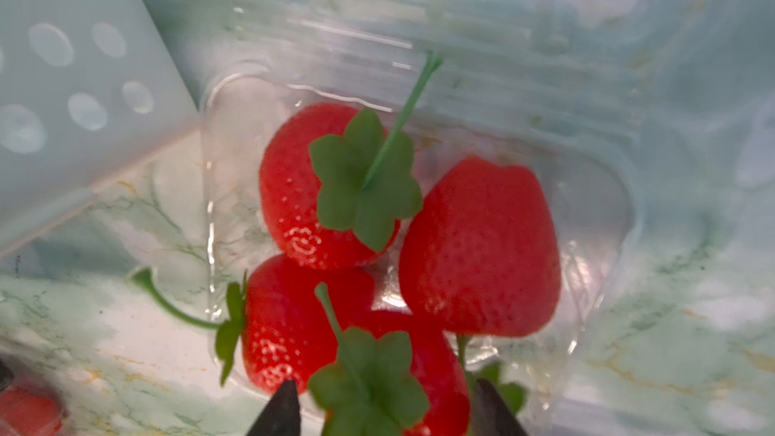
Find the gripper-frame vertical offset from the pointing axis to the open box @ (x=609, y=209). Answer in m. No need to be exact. up by 0.03 meters
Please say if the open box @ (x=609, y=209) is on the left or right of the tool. right
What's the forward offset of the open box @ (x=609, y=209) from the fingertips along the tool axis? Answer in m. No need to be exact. approx. 0.03 meters
